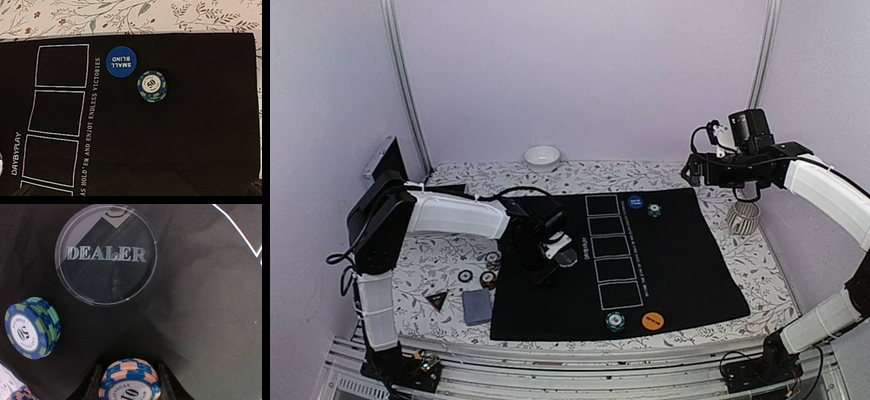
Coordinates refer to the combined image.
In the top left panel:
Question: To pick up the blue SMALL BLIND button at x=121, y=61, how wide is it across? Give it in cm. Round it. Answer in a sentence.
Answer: The span of the blue SMALL BLIND button at x=121, y=61 from edge to edge is 5 cm.

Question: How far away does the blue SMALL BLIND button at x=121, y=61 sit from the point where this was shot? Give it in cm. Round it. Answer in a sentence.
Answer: Looking through the camera, the blue SMALL BLIND button at x=121, y=61 is about 37 cm away.

